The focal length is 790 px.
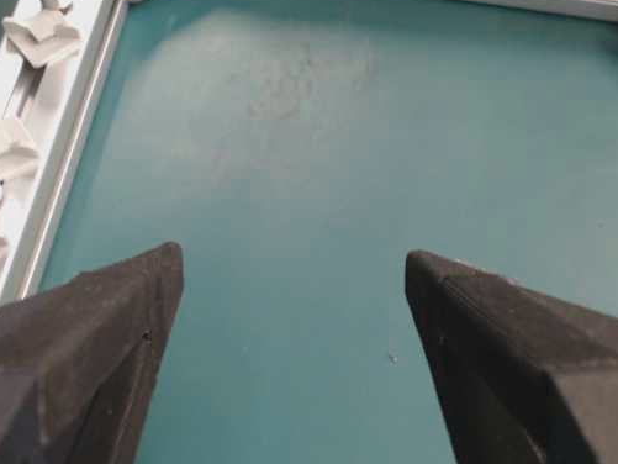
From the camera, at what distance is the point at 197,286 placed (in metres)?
0.260

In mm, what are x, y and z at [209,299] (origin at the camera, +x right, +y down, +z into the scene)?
(-33, 22, 259)

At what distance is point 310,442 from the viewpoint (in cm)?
24.0

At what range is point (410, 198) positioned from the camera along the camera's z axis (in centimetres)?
28.3

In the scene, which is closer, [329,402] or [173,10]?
[329,402]

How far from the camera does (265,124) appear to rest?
29.2 cm

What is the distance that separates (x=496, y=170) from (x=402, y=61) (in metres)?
0.059

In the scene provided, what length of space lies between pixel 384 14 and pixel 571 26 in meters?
0.078

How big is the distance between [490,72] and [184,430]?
0.181m

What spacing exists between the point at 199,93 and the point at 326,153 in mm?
54

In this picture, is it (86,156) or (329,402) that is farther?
(86,156)

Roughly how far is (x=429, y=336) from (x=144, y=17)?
0.212 metres

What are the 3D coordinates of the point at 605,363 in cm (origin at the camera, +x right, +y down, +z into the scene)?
(3.5, 1.5, 9.3)

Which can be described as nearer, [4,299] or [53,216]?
[4,299]

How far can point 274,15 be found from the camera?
0.317m

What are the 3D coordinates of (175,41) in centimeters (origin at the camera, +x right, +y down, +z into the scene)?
(-5.2, -7.5, 30.7)

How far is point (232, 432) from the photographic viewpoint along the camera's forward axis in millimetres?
239

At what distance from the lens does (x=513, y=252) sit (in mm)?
276

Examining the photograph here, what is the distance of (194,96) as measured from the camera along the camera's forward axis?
296mm

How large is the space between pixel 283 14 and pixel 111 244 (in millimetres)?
121

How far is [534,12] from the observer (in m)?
0.329

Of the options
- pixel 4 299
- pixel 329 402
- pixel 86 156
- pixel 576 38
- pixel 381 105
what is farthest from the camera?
pixel 576 38

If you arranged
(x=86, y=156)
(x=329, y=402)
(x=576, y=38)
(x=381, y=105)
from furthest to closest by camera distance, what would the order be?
(x=576, y=38), (x=381, y=105), (x=86, y=156), (x=329, y=402)
